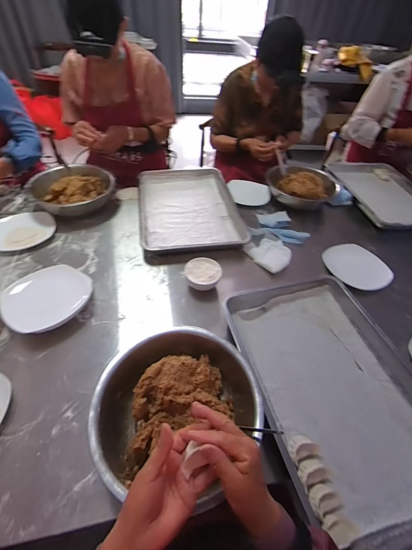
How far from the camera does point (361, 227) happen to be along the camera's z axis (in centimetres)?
86.8

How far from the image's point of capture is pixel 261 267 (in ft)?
2.607

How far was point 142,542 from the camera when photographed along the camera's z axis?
0.289 metres

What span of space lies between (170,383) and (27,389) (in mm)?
289

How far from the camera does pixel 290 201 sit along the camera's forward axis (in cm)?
95.9

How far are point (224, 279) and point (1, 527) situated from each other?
585 mm

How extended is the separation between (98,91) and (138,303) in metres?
0.812

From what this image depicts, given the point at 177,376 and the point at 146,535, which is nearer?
the point at 146,535

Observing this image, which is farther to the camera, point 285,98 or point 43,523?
point 285,98

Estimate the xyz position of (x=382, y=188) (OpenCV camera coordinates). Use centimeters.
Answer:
(73.0, -35.9, 109.4)

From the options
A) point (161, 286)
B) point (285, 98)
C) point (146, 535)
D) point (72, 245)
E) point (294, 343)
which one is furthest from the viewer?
point (285, 98)

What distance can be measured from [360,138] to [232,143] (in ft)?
1.880

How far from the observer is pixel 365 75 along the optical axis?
162.6 centimetres

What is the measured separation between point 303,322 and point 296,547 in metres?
0.422

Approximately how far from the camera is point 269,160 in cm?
106.2

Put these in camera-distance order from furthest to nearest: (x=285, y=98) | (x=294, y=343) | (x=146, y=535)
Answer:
(x=285, y=98) → (x=294, y=343) → (x=146, y=535)

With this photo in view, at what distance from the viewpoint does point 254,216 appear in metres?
0.946

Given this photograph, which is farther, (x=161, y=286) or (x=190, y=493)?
(x=161, y=286)

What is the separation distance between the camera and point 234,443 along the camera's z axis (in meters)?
0.334

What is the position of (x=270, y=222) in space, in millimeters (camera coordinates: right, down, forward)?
(220, -182, 913)

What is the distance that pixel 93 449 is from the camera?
16.37 inches

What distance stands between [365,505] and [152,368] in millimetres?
390

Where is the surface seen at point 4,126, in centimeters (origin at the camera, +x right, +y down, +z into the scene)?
(-70.8, -52.3, 93.9)
